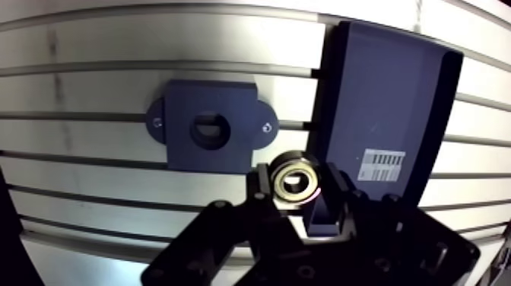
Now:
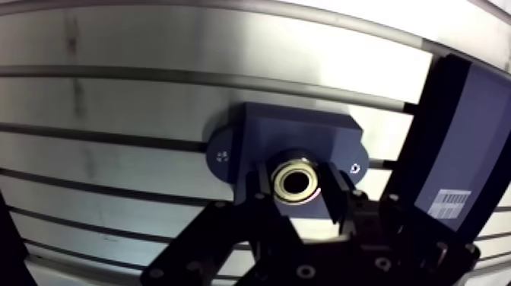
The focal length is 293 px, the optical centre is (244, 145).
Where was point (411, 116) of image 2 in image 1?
[316, 80]
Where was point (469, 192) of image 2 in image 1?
[403, 153]
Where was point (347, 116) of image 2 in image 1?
[252, 84]
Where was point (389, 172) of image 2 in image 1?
[306, 132]
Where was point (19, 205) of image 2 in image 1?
[15, 182]
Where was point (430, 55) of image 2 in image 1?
[323, 25]
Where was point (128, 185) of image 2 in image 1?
[96, 155]
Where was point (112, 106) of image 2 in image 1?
[81, 91]
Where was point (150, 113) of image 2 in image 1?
[107, 94]
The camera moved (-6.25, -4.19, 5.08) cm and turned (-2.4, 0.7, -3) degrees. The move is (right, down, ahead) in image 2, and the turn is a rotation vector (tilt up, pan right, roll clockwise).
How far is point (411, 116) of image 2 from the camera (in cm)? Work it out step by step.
Same point in image 1: (316, 80)
Lens distortion: too large to triangulate
Depth by eye ≈ 19.5 cm
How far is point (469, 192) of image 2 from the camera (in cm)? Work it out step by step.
Same point in image 1: (403, 153)
Lens distortion: too large to triangulate
Depth by eye ≈ 22.7 cm
